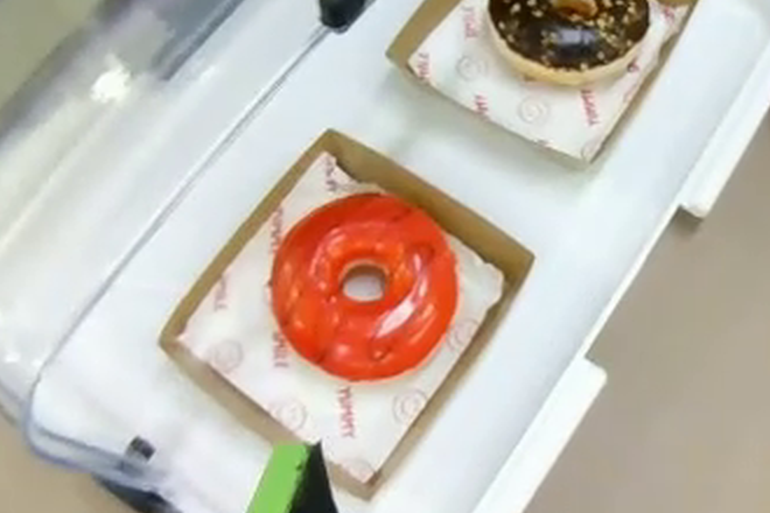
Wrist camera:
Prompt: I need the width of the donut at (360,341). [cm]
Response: ~8.8 cm

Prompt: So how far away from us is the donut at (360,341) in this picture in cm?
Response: ~38.2 cm

